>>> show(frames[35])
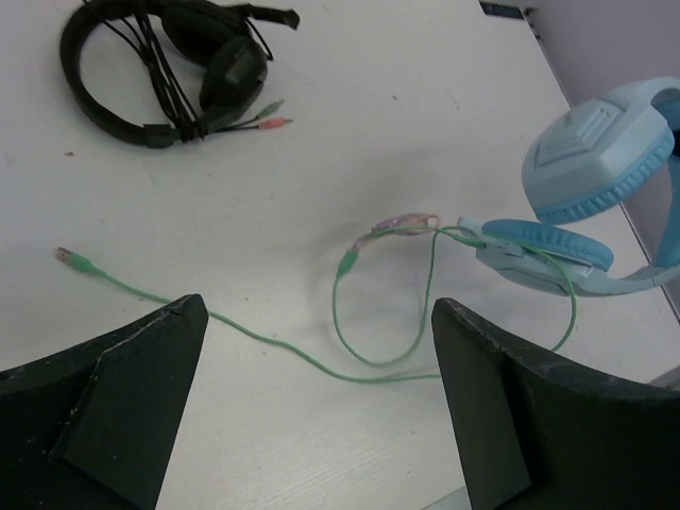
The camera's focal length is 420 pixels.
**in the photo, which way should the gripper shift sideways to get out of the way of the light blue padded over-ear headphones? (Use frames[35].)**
Left.

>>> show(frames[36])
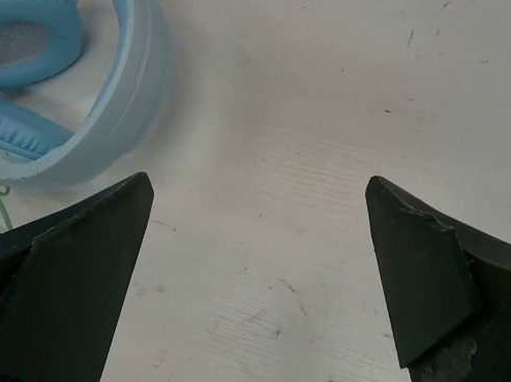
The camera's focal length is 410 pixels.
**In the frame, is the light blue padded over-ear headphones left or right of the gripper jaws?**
Left.

